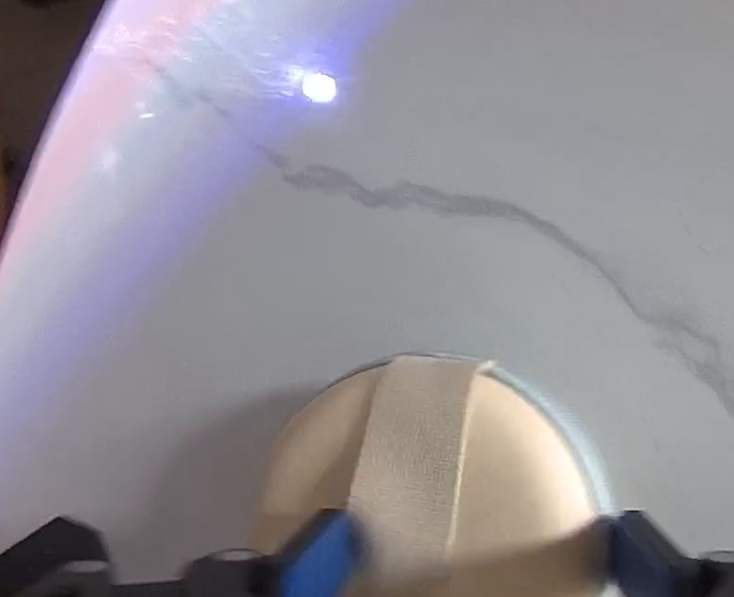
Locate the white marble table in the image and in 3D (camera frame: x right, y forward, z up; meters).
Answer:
[662, 112], at (0.089, 0.195, 0.059)

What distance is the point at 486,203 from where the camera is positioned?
0.214 metres

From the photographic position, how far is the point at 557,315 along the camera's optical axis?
195mm

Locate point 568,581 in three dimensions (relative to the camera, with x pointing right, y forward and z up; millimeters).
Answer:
(39, 125, -56)

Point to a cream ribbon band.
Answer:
(412, 445)

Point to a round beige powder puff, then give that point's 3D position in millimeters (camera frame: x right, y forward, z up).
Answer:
[523, 473], at (30, 130, -34)

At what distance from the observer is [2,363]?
0.324m

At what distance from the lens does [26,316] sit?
1.054 feet

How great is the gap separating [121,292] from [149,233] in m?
0.028

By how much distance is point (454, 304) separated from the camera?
0.691 ft

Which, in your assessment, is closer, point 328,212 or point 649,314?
point 649,314

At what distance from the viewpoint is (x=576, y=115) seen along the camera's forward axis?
0.208 meters

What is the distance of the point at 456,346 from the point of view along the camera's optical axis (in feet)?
0.679

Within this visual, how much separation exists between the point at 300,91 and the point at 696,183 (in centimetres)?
15.4

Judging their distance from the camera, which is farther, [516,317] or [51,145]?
[51,145]

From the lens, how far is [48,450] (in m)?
0.289

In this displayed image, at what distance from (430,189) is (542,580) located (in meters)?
0.137

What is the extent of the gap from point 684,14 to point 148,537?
10.63 inches

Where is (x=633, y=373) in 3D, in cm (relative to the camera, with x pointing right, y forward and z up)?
(7.3, 18.0, -2.0)
